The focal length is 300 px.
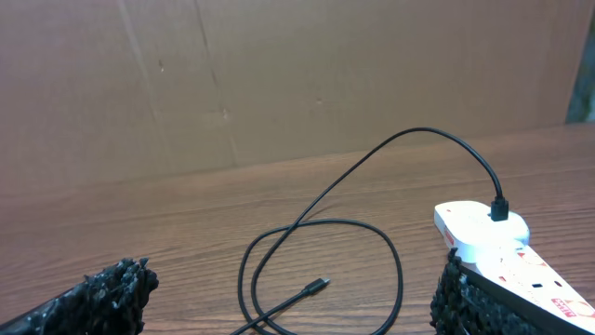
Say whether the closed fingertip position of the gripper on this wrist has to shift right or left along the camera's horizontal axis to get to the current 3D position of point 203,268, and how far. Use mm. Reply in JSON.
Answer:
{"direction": "left", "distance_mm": 115}

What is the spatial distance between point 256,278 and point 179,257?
0.126 metres

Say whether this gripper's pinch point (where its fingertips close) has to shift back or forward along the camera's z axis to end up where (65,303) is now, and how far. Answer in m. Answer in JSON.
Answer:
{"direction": "back", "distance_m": 0.030}

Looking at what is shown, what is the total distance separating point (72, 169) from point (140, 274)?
29.54 inches

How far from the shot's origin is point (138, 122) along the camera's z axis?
62.9 cm

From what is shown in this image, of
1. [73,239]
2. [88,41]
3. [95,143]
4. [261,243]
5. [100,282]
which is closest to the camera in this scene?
[100,282]

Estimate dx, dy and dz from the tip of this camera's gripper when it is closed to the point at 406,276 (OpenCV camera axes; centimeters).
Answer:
(11.9, 8.2, 22.4)

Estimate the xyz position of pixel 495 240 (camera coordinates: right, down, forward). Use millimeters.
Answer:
(184, 68, 274)

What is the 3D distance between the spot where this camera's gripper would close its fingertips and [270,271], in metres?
0.279

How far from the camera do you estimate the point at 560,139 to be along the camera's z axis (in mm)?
535

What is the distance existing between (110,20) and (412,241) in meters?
0.628

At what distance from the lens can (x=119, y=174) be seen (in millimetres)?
682

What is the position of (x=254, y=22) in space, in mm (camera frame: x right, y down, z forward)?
(-72, -257, 539)

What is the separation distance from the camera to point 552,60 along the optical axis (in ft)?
1.773

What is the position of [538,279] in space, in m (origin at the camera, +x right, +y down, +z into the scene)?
(0.213, 0.099, 0.260)

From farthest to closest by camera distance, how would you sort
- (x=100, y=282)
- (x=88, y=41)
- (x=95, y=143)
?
(x=95, y=143)
(x=88, y=41)
(x=100, y=282)

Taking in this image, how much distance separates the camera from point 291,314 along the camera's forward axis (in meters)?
0.299

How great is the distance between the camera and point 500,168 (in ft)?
1.569

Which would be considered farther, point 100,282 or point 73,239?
point 73,239

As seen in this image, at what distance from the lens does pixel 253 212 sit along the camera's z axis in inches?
18.89

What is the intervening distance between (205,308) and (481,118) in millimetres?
589

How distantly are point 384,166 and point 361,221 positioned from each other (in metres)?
0.173

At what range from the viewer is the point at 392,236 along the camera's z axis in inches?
14.86

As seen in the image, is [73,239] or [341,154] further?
[341,154]

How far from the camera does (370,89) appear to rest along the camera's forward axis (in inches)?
22.72

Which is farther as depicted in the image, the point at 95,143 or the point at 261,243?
the point at 95,143

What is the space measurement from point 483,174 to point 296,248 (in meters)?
0.322
